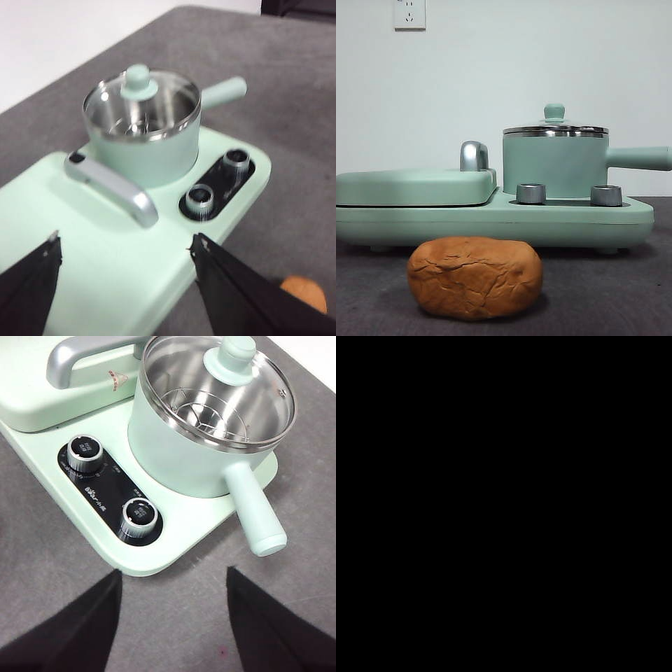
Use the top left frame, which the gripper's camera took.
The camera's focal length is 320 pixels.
depth from camera for the flat griddle cover at <94, 246>
(in m) Answer: 0.339 m.
Compute the lateral displacement of the flat griddle cover at <94, 246> from the center of the fingertips. (in m) Answer: From here, 0.036 m to the left.
Tell me whether the flat griddle cover at <94, 246> is above or below the gripper axis in the wrist view, and how far. (in m) Answer: Shift 0.125 m down to line up.
